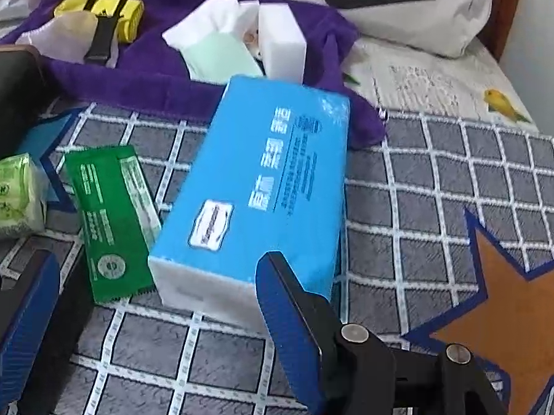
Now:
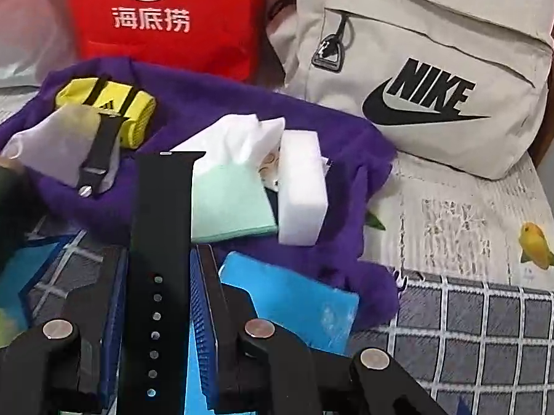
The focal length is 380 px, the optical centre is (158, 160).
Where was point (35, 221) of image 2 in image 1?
[47, 104]
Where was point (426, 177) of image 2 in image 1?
[390, 53]
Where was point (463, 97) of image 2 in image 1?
out of view
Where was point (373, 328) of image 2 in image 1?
[367, 148]
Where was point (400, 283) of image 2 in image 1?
[382, 115]
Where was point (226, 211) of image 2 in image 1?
[219, 67]
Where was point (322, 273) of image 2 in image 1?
hidden
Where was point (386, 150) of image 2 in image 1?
[350, 26]
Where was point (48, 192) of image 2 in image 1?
[59, 72]
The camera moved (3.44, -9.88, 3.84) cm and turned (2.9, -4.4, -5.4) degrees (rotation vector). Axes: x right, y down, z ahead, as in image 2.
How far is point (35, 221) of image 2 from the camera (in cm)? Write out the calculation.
Same point in image 1: (47, 104)
Lens distortion: too large to triangulate
Depth by eye ≈ 31.9 cm
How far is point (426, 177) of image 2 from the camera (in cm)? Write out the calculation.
Same point in image 1: (390, 53)
Lens distortion: too large to triangulate
Depth by eye ≈ 31.7 cm
